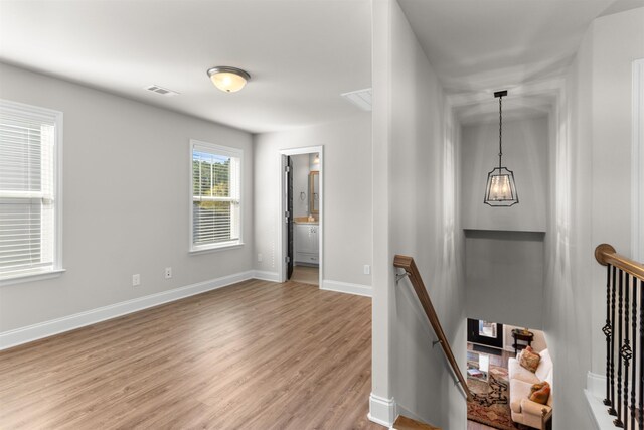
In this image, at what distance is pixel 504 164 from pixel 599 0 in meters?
3.45

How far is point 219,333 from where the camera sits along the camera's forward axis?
326cm

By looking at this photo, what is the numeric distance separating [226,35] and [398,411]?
2924 millimetres

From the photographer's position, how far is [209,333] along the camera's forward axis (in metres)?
3.26

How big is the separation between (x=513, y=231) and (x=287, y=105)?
3.99 m

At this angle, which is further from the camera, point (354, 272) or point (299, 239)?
point (299, 239)

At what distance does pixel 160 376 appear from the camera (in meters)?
2.45

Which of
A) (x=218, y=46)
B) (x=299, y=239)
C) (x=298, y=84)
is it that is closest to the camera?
(x=218, y=46)

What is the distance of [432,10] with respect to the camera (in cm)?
211

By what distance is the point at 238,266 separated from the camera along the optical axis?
215 inches

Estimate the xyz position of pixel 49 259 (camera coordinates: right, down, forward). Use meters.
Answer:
(-2.72, 0.44, 3.23)

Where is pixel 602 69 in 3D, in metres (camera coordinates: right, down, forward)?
(1.87, -0.97, 2.16)

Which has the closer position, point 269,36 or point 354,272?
point 269,36

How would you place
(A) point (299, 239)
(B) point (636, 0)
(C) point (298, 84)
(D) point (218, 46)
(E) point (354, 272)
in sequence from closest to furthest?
1. (B) point (636, 0)
2. (D) point (218, 46)
3. (C) point (298, 84)
4. (E) point (354, 272)
5. (A) point (299, 239)

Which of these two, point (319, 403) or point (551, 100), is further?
point (551, 100)

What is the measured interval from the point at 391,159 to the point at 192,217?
11.7 feet

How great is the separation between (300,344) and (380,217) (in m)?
1.71

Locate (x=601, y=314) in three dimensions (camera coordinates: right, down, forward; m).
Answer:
(1.89, 0.68, 2.19)

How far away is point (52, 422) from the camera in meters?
1.92

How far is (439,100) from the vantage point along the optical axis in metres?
3.34

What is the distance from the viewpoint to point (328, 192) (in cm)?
499

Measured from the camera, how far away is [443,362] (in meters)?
3.49

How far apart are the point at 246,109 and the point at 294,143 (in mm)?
1202
